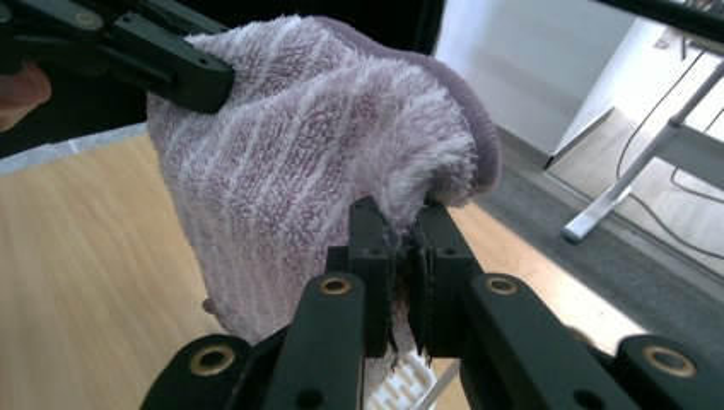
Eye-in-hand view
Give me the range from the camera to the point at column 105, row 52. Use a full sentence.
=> The point at column 105, row 52 appears at a camera distance of 0.121 m.
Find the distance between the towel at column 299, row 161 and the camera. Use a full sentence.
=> The towel at column 299, row 161 appears at a camera distance of 0.129 m.
